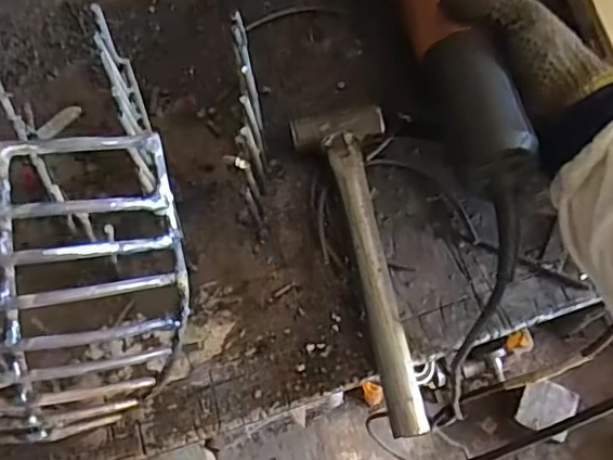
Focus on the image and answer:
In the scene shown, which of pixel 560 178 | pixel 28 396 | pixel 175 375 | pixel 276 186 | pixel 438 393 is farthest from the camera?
pixel 438 393

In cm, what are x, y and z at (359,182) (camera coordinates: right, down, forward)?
(3.9, -3.5, 45.8)

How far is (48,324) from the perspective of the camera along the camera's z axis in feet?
1.43

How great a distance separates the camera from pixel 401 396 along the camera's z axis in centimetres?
39.4

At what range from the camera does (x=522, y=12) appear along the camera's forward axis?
40.6 cm

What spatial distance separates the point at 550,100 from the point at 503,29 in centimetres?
5.9

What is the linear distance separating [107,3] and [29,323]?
0.29 meters

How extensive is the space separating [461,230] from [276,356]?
0.17 meters

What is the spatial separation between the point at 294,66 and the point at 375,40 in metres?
0.07

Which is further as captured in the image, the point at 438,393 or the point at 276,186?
the point at 438,393

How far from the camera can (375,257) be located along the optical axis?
17.01 inches

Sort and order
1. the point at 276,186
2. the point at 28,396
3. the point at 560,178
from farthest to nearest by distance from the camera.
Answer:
the point at 276,186, the point at 560,178, the point at 28,396

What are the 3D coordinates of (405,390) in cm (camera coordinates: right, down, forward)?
(6.3, 10.2, 39.6)

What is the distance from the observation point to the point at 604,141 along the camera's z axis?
14.51 inches

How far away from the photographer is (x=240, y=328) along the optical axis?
0.43m

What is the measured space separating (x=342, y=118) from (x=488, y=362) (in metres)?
0.90

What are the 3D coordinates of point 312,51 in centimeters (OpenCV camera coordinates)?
(0.5, -15.4, 53.4)

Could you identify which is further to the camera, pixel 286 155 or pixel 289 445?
pixel 289 445

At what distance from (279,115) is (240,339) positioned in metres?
0.19

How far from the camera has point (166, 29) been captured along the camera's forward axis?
21.30 inches

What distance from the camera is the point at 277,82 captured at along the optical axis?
524 mm

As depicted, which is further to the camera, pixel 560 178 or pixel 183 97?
pixel 183 97

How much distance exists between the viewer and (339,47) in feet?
1.75
